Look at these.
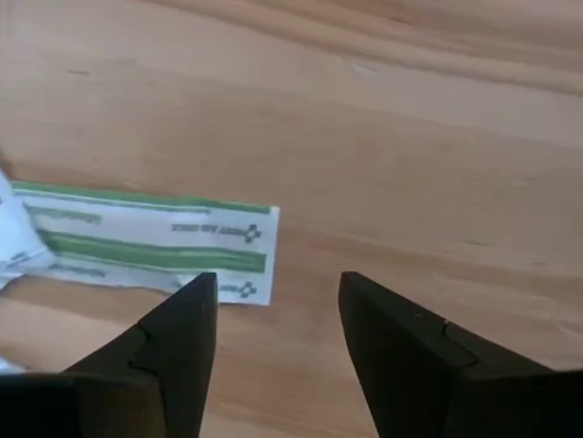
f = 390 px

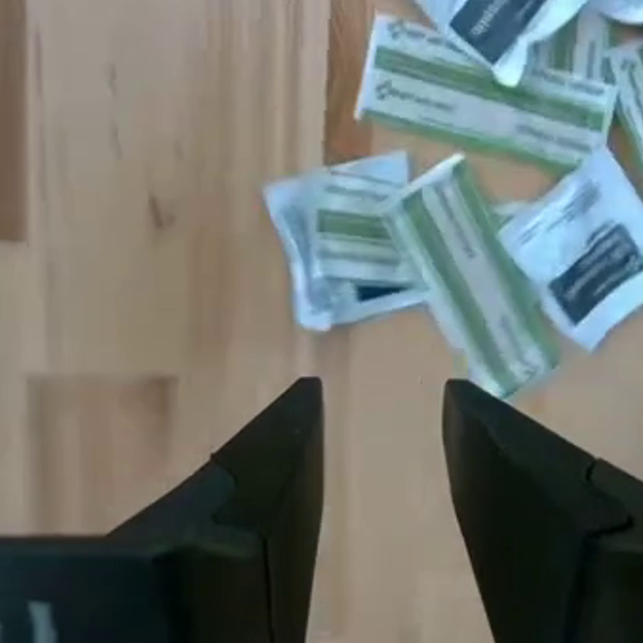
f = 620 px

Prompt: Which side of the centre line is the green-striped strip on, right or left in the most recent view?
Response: right

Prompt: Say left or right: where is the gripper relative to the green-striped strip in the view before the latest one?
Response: right

